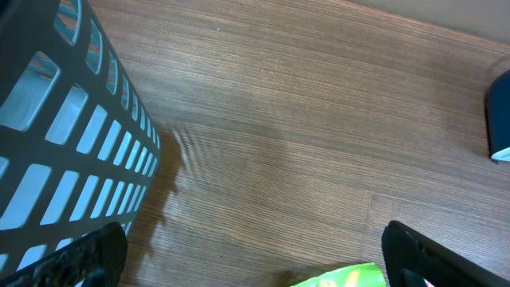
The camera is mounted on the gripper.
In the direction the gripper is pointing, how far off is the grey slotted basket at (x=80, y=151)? 47 mm in the pointing direction.
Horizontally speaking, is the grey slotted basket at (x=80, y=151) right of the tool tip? no
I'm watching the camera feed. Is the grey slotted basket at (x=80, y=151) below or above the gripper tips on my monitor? In the camera image, the grey slotted basket at (x=80, y=151) is above the gripper tips.
